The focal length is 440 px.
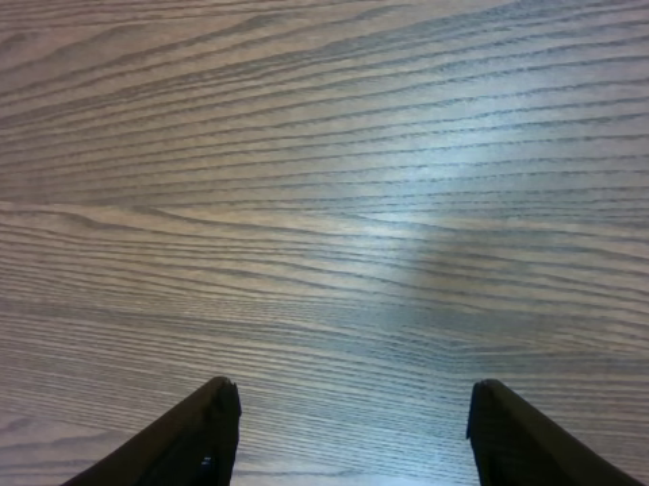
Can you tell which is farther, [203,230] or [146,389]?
[146,389]

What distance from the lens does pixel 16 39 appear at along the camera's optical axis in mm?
320

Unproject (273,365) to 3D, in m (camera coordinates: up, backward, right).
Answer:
(-0.079, -0.287, -0.032)

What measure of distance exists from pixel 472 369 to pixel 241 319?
0.148 meters

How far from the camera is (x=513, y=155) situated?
235 mm

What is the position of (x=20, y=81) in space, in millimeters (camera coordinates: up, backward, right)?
(114, -322, -214)

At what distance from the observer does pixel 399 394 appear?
0.871 feet

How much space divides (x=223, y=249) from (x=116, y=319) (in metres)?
0.099

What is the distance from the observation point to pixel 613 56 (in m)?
0.217

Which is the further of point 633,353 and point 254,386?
point 254,386

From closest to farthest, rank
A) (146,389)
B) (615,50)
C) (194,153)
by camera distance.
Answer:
(615,50), (194,153), (146,389)

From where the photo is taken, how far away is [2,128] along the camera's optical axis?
0.330 m

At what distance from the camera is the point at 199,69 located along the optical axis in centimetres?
28.3

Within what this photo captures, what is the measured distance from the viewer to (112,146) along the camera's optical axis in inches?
12.04

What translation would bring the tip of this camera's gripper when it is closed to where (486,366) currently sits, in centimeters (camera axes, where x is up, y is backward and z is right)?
(-3.8, -15.5, 8.8)

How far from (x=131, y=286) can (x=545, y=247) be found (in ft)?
0.879

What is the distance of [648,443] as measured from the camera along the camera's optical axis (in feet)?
0.749

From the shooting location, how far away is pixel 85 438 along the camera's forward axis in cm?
33.5

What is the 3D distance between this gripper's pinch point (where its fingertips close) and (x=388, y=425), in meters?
0.195

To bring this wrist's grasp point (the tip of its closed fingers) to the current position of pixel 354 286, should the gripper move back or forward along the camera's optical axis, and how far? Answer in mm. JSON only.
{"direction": "forward", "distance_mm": 172}

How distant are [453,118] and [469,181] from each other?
37 millimetres

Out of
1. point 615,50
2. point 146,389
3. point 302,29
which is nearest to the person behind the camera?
point 615,50

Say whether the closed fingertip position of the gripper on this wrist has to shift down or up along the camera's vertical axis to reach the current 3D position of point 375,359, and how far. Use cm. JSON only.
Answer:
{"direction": "down", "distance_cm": 3.7}

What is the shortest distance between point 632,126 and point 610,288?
8.7 centimetres

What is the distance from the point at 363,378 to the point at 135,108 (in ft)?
0.755

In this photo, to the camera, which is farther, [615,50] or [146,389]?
[146,389]

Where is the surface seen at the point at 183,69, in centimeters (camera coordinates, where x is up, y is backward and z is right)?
(11.1, -28.6, -9.0)
